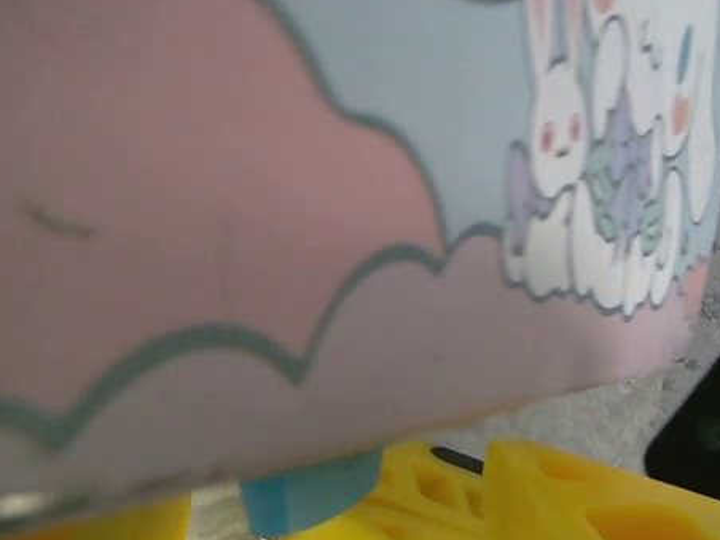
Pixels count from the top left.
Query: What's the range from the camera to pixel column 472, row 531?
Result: 127 millimetres from the camera.
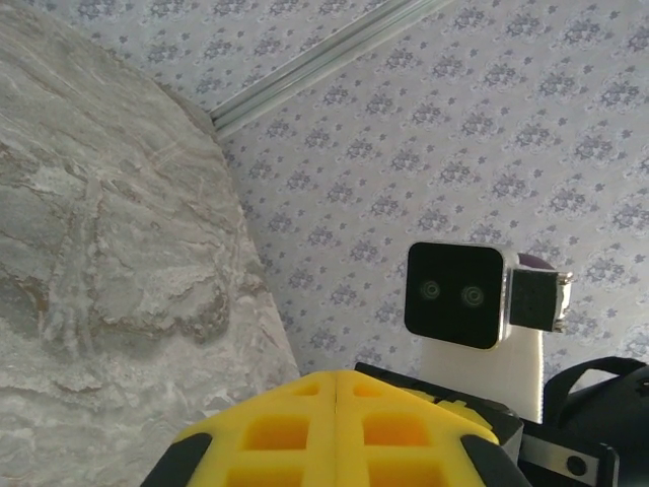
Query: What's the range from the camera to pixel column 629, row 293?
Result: 571 millimetres from the camera.
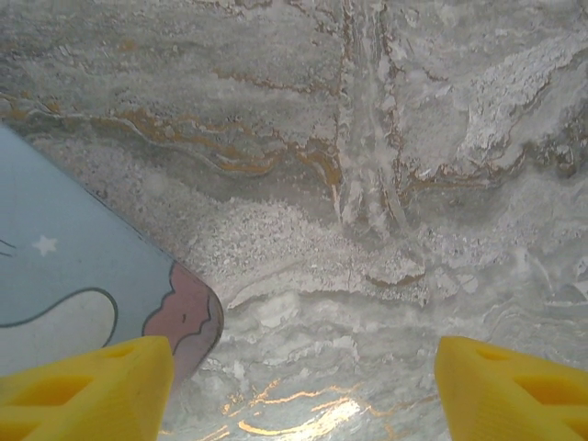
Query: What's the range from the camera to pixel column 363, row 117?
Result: 221 millimetres from the camera.
